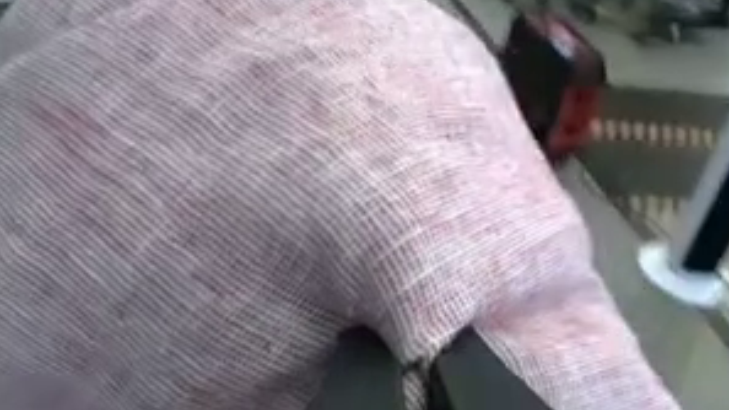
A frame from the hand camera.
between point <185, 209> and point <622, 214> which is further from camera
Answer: Point <622, 214>.
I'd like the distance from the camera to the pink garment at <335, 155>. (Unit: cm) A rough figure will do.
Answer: The depth is 10 cm.
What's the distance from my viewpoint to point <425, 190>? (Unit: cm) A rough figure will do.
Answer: I'd say 10 cm.
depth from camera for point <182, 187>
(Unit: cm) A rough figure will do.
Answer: 10 cm or so.
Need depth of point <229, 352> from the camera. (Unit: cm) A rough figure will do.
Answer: 10 cm from the camera.
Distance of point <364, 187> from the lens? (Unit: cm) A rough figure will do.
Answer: I'd estimate 10 cm.
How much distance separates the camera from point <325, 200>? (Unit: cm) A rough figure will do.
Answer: Its depth is about 10 cm.
